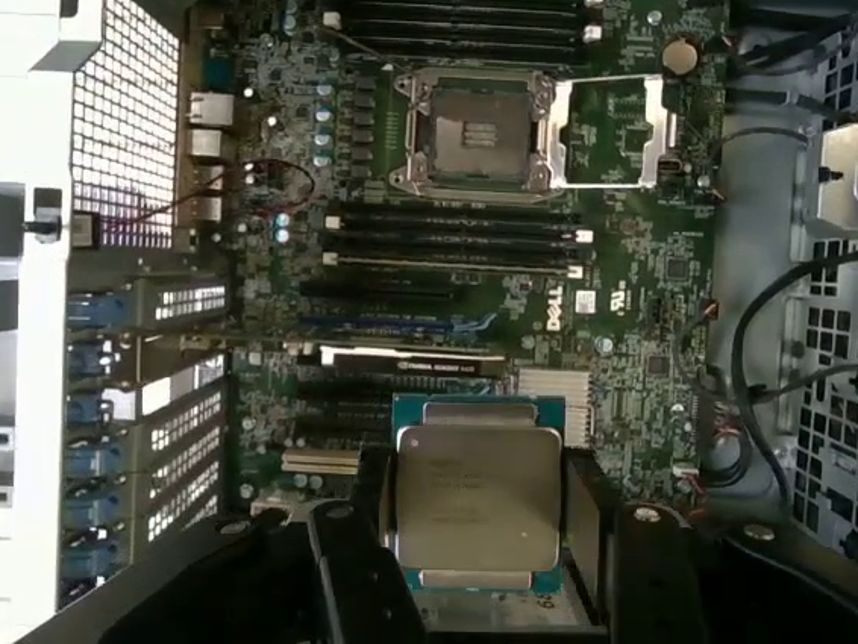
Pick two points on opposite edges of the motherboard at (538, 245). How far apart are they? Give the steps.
True span ≈ 29.4 cm
Edge pixels: (221, 239), (712, 249)
Apparent span = √((712 - 221)² + (249 - 239)²) = 491 px
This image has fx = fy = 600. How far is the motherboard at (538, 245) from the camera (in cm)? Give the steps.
Depth = focal length · true span / apparent span = 600 · 29.4 / 491 = 35.9 cm
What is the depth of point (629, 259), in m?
0.359
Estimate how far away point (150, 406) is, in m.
0.266
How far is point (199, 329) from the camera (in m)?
0.310
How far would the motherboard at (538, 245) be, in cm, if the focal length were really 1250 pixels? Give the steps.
Depth = focal length · true span / apparent span = 1250 · 29.4 / 491 = 74.8 cm
